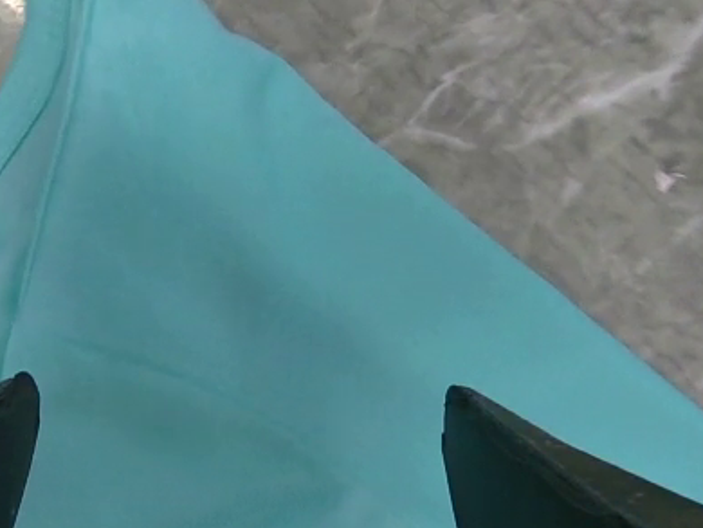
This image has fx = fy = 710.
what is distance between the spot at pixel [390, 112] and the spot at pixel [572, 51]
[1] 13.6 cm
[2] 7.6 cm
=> 2
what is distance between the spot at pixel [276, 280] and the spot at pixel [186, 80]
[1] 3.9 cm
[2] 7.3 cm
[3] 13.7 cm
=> 2
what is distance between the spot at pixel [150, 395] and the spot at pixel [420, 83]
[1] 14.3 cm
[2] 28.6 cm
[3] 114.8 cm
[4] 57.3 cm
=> 1
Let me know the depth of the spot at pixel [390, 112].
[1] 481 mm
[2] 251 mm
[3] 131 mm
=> 2
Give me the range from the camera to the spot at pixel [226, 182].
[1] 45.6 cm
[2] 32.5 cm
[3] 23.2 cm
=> 3
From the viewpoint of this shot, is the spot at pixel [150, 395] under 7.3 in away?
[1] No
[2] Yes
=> 1
